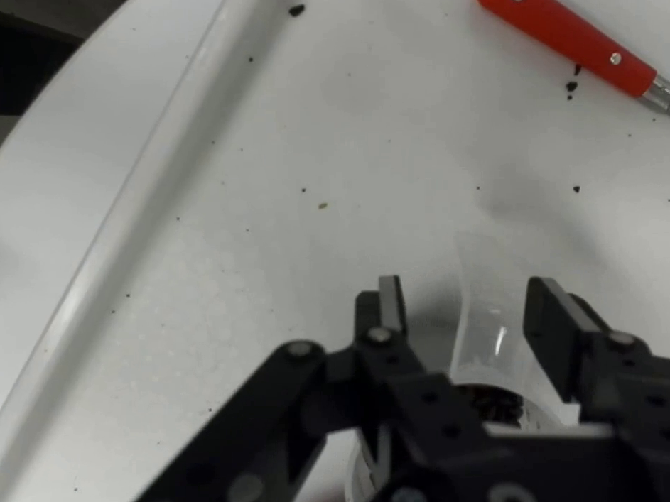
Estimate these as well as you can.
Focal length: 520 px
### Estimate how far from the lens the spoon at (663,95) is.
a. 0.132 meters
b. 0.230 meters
b

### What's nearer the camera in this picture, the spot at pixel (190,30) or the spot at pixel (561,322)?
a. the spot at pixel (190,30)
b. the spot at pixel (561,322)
b

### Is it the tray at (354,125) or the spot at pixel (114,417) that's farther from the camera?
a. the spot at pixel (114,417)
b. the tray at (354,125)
a

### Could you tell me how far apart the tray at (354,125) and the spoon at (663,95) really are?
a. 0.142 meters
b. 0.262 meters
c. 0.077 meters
a

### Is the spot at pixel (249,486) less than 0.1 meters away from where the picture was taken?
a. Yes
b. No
a

